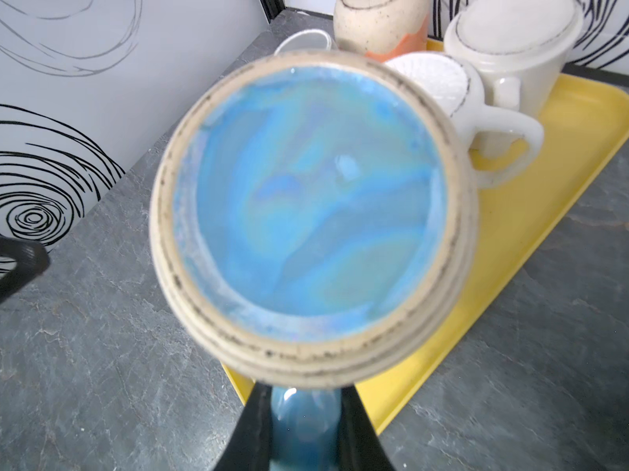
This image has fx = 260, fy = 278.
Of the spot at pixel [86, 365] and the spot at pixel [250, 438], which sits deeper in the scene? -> spot at pixel [86, 365]
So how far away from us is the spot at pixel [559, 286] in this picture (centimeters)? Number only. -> 19.6
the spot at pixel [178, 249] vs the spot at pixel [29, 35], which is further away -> spot at pixel [29, 35]
